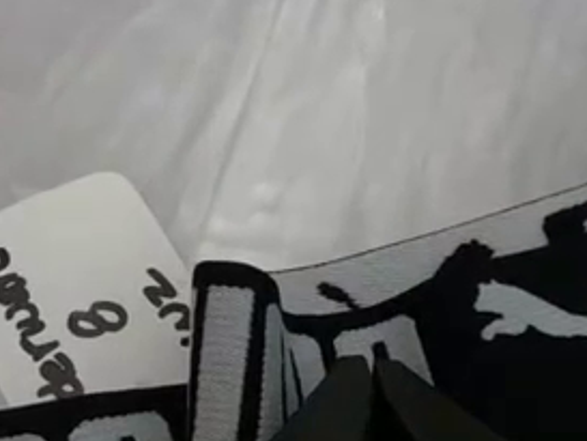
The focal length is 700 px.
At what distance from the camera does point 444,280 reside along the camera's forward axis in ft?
0.40

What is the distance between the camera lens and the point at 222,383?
0.10 meters

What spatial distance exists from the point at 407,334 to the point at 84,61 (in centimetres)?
8.1

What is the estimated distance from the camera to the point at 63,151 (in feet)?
0.42

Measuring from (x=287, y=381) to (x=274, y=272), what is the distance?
0.069 ft

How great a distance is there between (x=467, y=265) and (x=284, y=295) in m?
0.03

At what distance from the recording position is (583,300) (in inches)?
4.80

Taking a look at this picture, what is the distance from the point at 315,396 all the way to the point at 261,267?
0.04 meters

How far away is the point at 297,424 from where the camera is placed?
0.265ft

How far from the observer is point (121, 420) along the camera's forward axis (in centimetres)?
10.5

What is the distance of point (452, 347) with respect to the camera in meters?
0.12

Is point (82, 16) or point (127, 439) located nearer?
point (127, 439)

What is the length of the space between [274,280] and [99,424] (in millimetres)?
35

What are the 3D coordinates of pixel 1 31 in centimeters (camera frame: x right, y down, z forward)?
(-5.7, -3.7, 14.0)

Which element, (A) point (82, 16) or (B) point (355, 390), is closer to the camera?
(B) point (355, 390)

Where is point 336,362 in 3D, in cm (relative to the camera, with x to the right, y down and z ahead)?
(0.7, 2.2, 10.5)

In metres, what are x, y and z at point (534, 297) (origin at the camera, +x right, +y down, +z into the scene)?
(0.042, 0.014, 0.121)

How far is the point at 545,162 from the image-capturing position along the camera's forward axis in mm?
136

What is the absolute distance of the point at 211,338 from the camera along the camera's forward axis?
107 mm

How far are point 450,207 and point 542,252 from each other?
0.02 m
